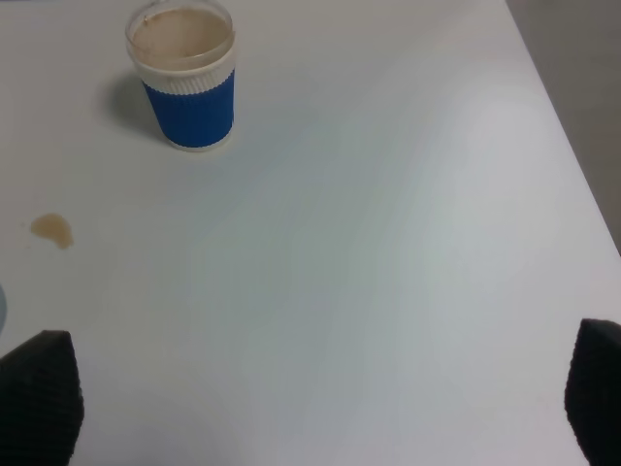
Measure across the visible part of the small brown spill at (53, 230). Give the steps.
True span ≈ 1.8 cm
Edges: (49, 239), (61, 217)
Span in pixels = √((61 - 49)² + (239 - 217)²) = 25 px
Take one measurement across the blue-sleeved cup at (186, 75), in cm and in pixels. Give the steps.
True span ≈ 6.6 cm
Edges: (140, 75), (234, 75)
Span in pixels = 234 - 140 = 94 px
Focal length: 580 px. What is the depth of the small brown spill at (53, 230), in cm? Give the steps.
Distance from the camera = focal length × true span / span in pixels = 580 × 1.8 / 25 = 41.8 cm
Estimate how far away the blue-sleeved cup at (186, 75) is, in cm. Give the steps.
Distance from the camera = focal length × true span / span in pixels = 580 × 6.6 / 94 = 40.7 cm
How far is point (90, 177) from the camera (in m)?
0.44
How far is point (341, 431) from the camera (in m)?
0.33
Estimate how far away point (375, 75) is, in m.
0.53
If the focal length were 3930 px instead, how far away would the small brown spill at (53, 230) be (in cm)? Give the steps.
Distance from the camera = focal length × true span / span in pixels = 3930 × 1.8 / 25 = 283.0 cm
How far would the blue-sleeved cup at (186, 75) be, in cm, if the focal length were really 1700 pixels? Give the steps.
Distance from the camera = focal length × true span / span in pixels = 1700 × 6.6 / 94 = 119.4 cm
